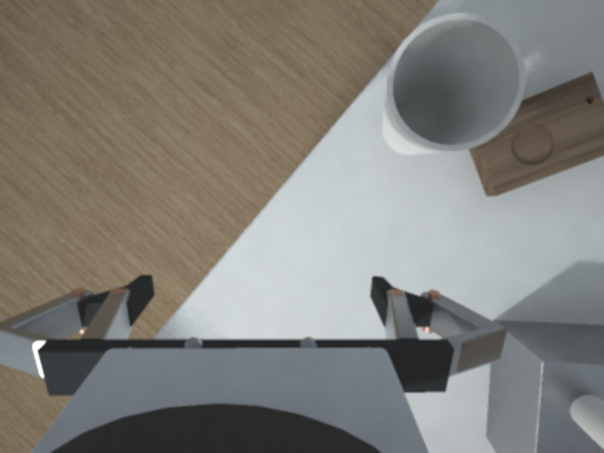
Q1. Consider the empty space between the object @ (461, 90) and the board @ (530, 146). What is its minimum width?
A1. approximately 1.4 cm

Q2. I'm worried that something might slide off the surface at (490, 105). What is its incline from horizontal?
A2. approximately 85 degrees

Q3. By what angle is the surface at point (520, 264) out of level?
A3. approximately 0 degrees

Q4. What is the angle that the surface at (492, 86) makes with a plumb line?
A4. approximately 5 degrees

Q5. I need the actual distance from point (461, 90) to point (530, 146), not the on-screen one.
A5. approximately 8.1 cm

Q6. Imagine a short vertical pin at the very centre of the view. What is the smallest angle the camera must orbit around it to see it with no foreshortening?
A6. approximately 81 degrees

